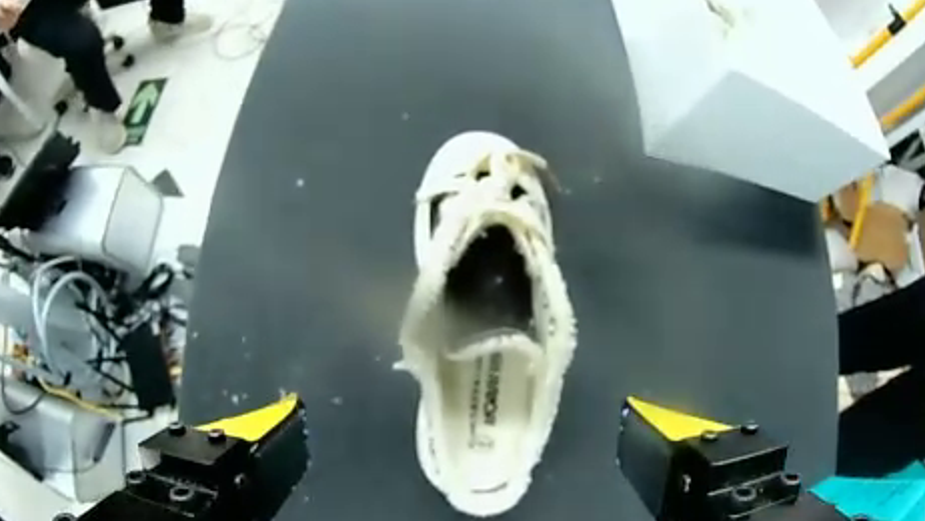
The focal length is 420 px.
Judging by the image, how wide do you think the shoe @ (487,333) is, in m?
Looks like 0.09 m.

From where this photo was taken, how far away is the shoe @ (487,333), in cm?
I'd estimate 23 cm.

